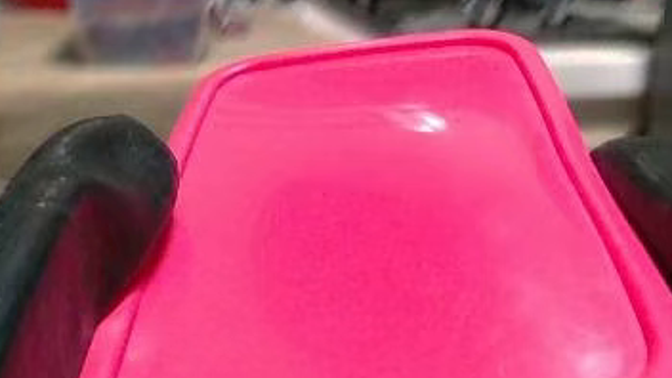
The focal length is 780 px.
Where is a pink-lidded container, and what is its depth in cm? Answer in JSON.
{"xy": [399, 338], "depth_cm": 7.6}
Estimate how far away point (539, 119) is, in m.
0.11
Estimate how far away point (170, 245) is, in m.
0.10
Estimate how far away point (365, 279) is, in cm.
8.5
